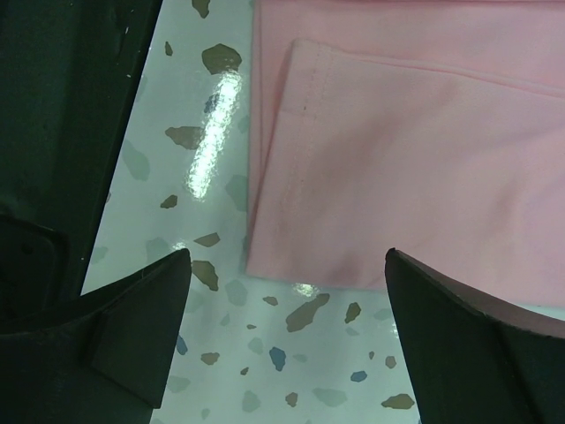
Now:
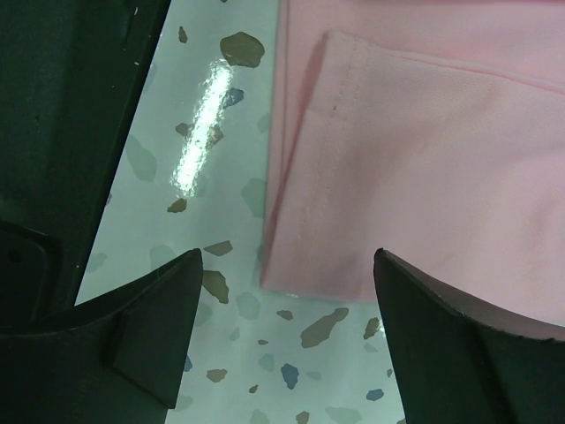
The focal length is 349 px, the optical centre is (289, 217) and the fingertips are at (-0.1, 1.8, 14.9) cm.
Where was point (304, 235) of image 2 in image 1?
[282, 226]
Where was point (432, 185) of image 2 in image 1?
[400, 176]
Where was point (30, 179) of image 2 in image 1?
[39, 181]
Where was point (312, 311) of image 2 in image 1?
[296, 297]
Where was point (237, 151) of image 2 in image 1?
[220, 150]
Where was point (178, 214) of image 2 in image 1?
[170, 209]
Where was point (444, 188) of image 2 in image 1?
[411, 179]
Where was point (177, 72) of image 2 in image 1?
[164, 82]
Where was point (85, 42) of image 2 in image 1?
[83, 59]
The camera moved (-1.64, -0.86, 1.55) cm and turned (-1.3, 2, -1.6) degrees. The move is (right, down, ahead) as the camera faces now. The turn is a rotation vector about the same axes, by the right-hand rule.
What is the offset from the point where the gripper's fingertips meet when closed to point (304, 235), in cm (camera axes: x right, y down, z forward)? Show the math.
Same point in image 1: (282, 226)
Lens distortion: small
Without the rotation = (282, 226) rotated by (1.3, -2, 1.6) degrees = (270, 218)
Disparity in x = 270 − 304 = -34 px
Pixels from centre = 270 − 289 = -19 px
Depth = (focal length × move right − pixels from centre × move ahead) / disparity = (349 × (-1.64) − (-19) × 1.55) / (-34) = (-572.36 − (-29.45)) / (-34) = -542.91 / (-34) = 16.0 cm
Right of the camera = (x − centre x) × depth / focal length = (304 − 289) × 16.0 / 349 = 0.7 cm
Down from the camera = (y − centre y) × depth / focal length = (235 − 217) × 16.0 / 349 = 0.8 cm
Offset = (right, down, depth) − fingertips = (0.7, 0.8, 16.0) − (-0.1, 1.8, 14.9) = (0.8, -1.0, 1.1) cm
Between the fingers? maybe
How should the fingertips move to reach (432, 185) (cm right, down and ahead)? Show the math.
Same point in image 1: (400, 176)
Lens distortion: small
Without the rotation = (400, 176) rotated by (1.3, -2, 1.6) degrees = (388, 171)
Disparity in x = 388 − 432 = -44 px
Pixels from centre = 388 − 289 = 99 px
Depth = (focal length × move right − pixels from centre × move ahead) / disparity = (349 × (-1.64) − 99 × 1.55) / (-44) = (-572.36 − 153.45) / (-44) = -725.81 / (-44) = 16.5 cm
Right of the camera = (x − centre x) × depth / focal length = (432 − 289) × 16.5 / 349 = 6.8 cm
Down from the camera = (y − centre y) × depth / focal length = (185 − 217) × 16.5 / 349 = -1.5 cm
Offset = (right, down, depth) − fingertips = (6.8, -1.5, 16.5) − (-0.1, 1.8, 14.9) = (6.9, -3.3, 1.6) cm
Between the fingers? no
